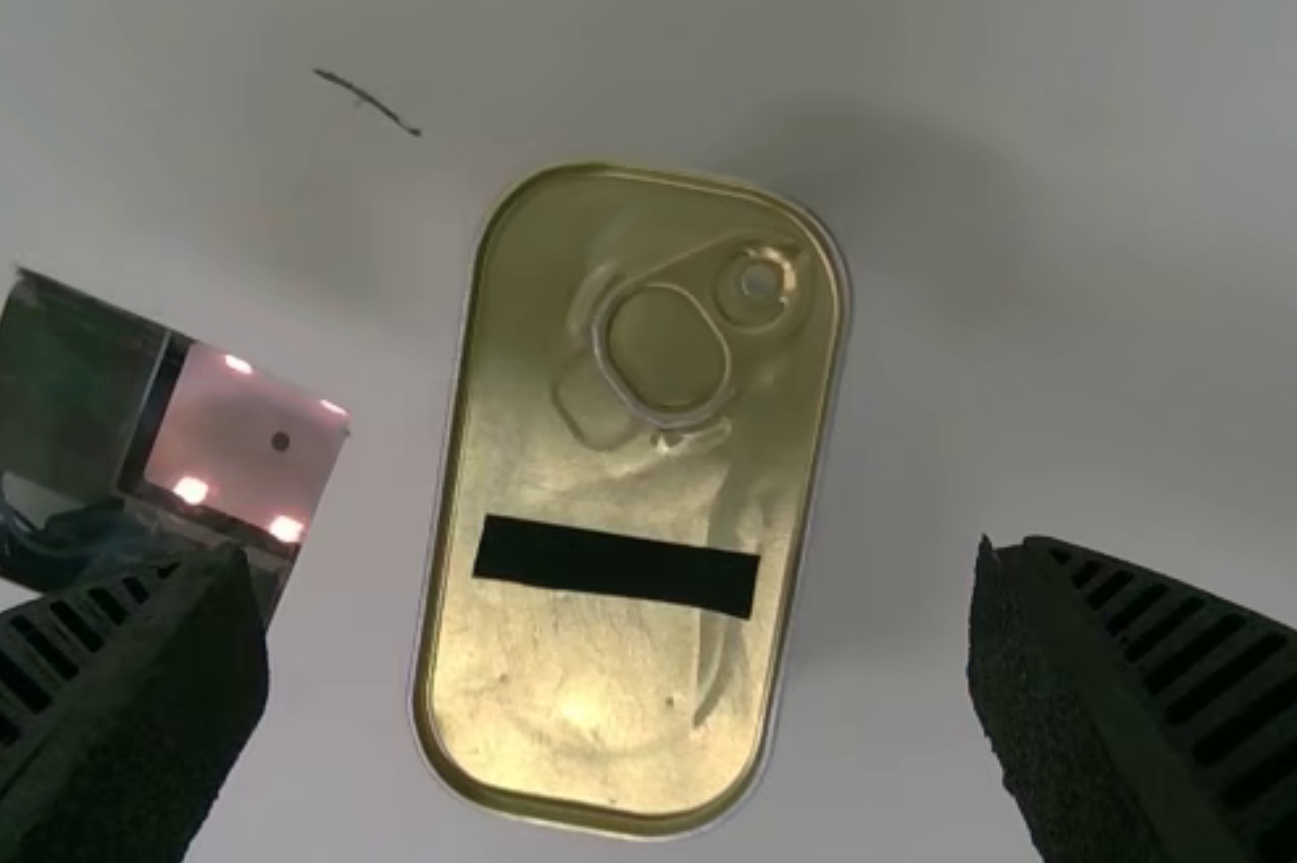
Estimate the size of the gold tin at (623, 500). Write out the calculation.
True span ≈ 12.9 cm
Edge pixels: (565, 825), (681, 177)
Span in pixels = √((681 − 565)² + (825 − 177)²) = 658 px
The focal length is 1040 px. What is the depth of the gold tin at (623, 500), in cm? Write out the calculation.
Distance = focal length × true span / span in pixels = 1040 × 12.9 / 658 = 20.4 cm
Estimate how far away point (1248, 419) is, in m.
0.205
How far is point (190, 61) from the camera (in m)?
0.195
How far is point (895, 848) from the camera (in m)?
0.215
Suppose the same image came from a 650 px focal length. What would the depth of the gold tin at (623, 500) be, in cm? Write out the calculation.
Distance = focal length × true span / span in pixels = 650 × 12.9 / 658 = 12.7 cm
